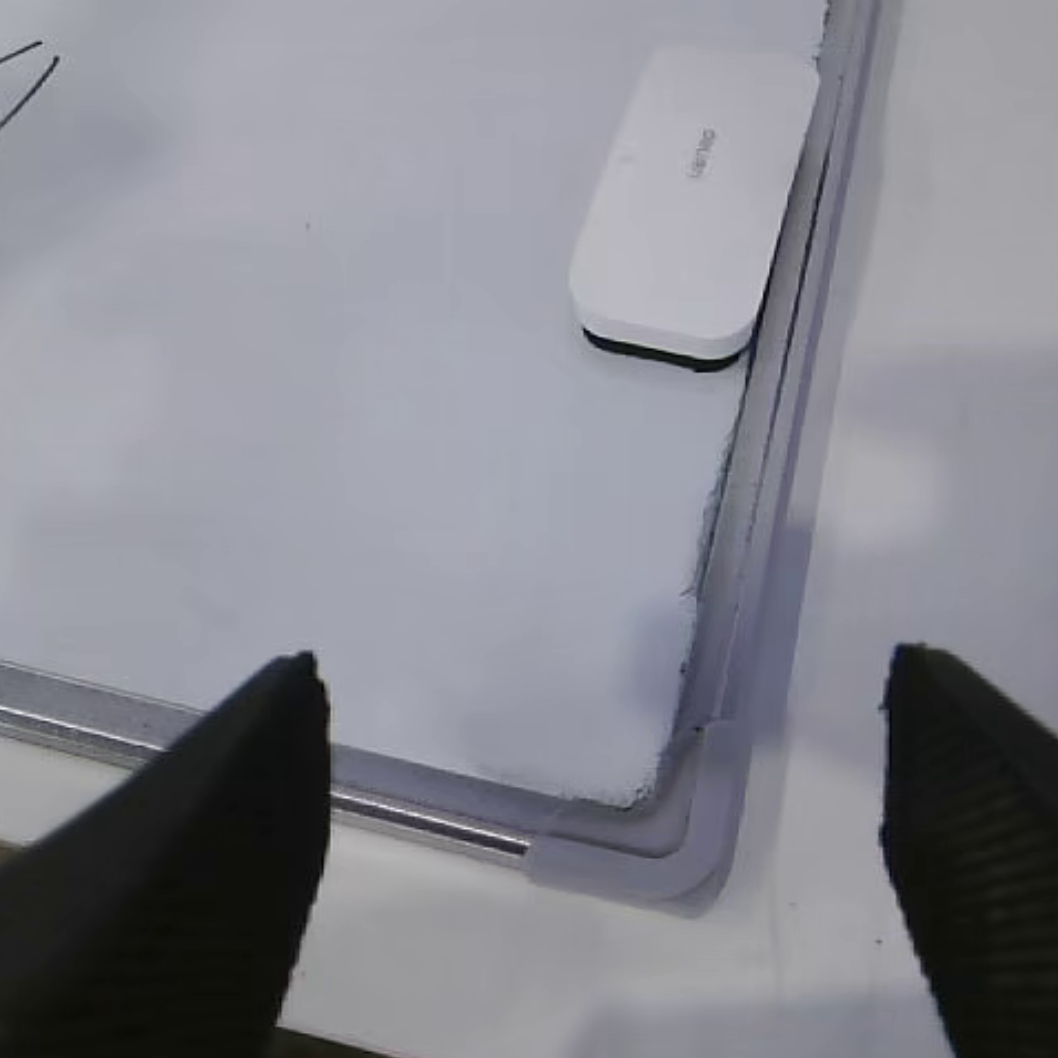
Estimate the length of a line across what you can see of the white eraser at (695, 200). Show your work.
Physical size ≈ 6.2 cm
Endpoints: (601, 176), (781, 223)
Apparent size = sqrt((781 - 601)^2 + (223 - 176)^2) = 186 px
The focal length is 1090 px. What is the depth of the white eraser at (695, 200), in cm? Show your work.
Distance from the camera = focal length * physical size / apparent size = 1090 * 6.2 / 186 = 36.3 cm
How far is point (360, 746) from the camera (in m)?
0.29
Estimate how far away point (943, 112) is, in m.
0.43
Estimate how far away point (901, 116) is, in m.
0.43
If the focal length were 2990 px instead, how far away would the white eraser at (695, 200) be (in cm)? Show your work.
Distance from the camera = focal length * physical size / apparent size = 2990 * 6.2 / 186 = 99.7 cm
